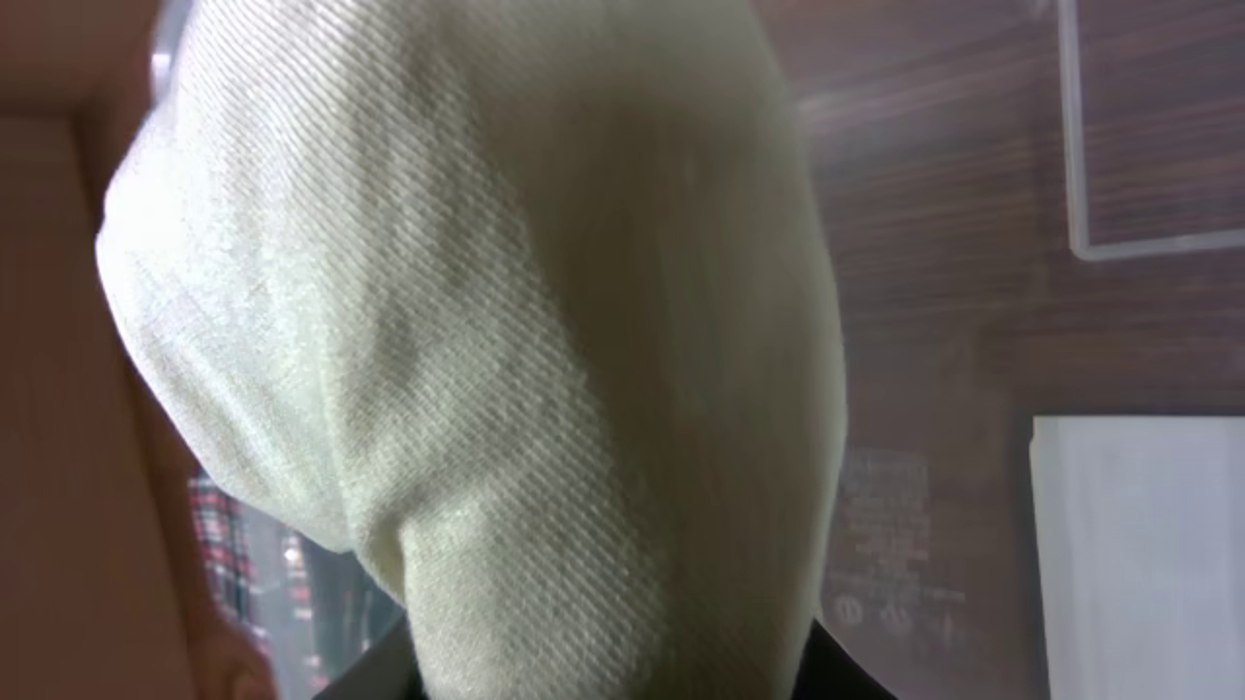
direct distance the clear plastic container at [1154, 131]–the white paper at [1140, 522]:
0.10 meters
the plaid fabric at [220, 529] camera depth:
0.43 meters
